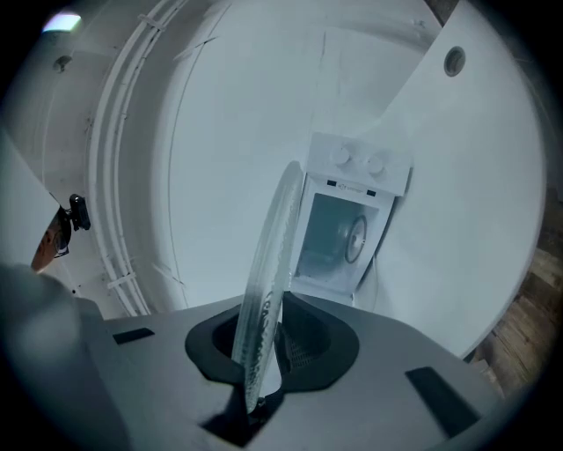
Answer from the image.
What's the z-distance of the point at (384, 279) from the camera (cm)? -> approximately 27.1 centimetres
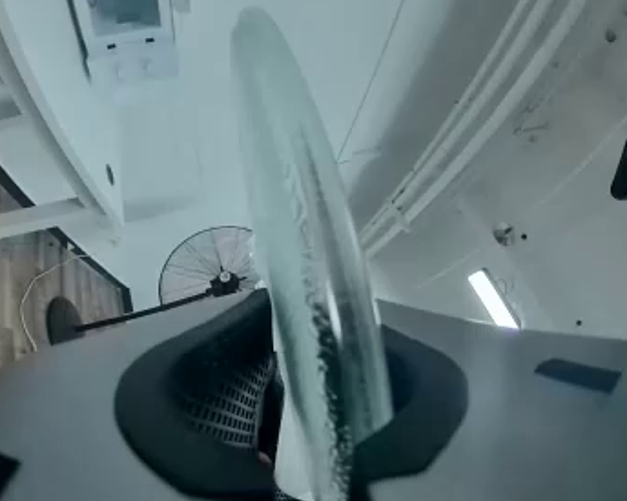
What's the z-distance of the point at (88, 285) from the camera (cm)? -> approximately 176.3 centimetres
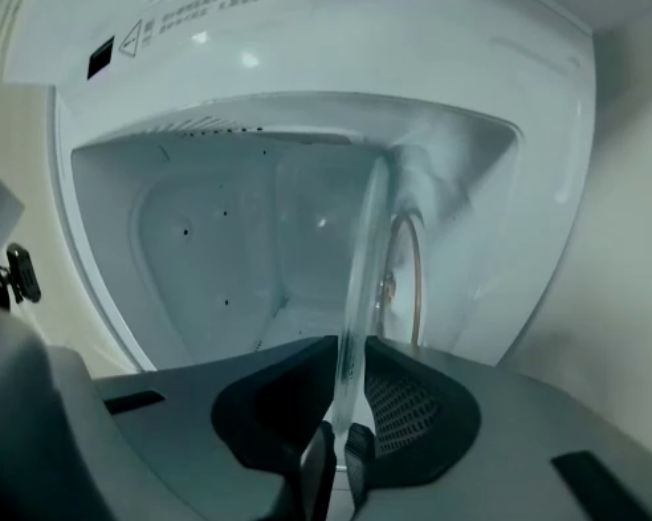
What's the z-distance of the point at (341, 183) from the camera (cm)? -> approximately 26.9 centimetres
